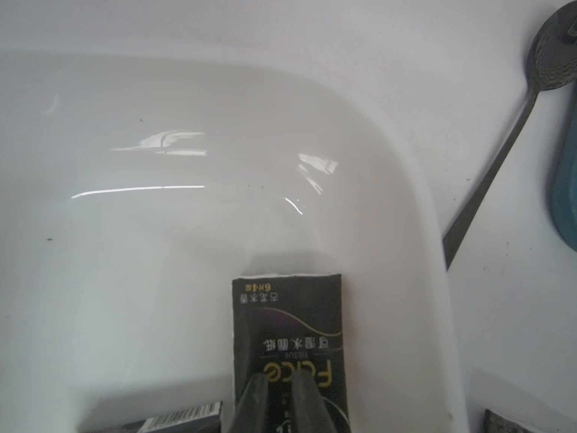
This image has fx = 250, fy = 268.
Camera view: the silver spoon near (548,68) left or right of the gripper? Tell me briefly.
Right, as far as I can tell.
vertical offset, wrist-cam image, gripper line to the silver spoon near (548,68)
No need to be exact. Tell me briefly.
10cm up in the tool frame.
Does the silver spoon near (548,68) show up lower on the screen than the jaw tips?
No.
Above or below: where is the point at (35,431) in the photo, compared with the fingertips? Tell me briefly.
The point at (35,431) appears below the fingertips in the photo.
